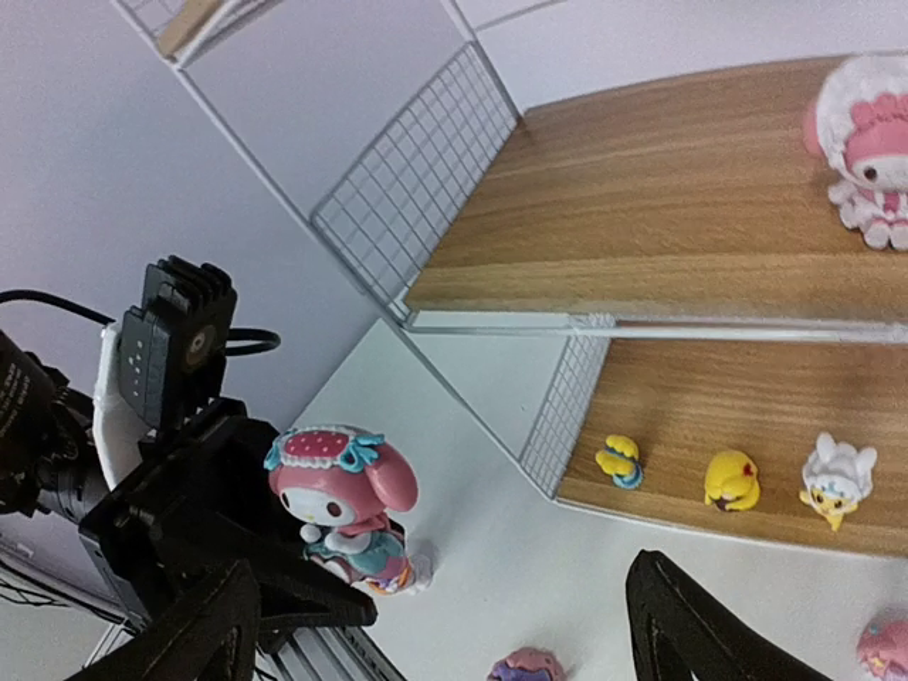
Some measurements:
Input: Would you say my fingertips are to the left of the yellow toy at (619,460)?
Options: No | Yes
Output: Yes
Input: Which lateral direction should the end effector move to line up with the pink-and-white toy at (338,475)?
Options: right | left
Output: left
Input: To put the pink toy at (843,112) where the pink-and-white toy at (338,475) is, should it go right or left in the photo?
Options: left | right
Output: left
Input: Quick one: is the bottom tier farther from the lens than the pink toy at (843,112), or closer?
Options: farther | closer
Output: farther
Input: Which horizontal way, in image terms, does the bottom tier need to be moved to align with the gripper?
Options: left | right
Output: left
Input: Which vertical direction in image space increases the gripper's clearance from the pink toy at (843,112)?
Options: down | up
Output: down
